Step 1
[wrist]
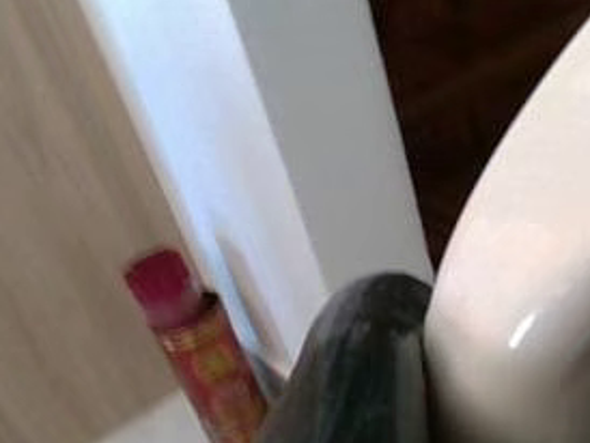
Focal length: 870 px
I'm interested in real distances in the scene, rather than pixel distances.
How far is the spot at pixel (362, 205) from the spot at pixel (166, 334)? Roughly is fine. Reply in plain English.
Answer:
Approximately 359 millimeters.
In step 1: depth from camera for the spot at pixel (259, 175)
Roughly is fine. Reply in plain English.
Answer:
It's roughly 978 millimeters from the lens.
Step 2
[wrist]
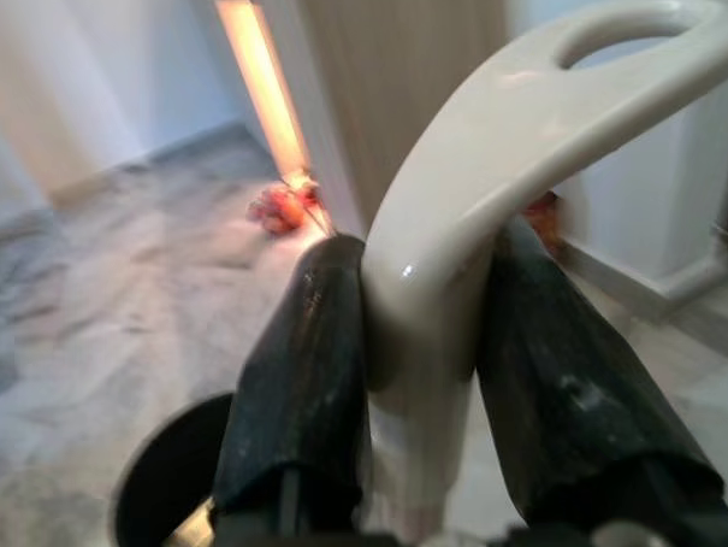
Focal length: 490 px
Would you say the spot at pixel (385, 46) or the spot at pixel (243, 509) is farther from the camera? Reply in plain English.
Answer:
My answer is the spot at pixel (385, 46).
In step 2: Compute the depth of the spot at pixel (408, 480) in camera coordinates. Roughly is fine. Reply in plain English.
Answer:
103 millimeters from the camera.
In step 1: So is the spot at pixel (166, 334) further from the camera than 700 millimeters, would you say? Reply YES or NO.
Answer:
YES
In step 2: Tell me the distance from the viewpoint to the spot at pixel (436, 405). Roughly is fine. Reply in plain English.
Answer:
The spot at pixel (436, 405) sits about 87 millimeters away.
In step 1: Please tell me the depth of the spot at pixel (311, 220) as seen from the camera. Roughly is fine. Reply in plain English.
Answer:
Roughly 947 millimeters from the viewpoint.
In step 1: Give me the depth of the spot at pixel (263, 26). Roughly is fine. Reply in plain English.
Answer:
About 875 millimeters from the camera.
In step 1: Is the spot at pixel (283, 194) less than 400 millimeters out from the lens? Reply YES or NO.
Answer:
NO
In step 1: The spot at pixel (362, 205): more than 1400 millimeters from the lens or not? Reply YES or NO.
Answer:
NO
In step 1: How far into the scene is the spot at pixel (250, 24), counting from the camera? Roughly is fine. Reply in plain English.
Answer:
I'd say 869 millimeters.
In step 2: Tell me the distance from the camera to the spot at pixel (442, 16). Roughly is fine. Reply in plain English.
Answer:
Estimated at 976 millimeters.
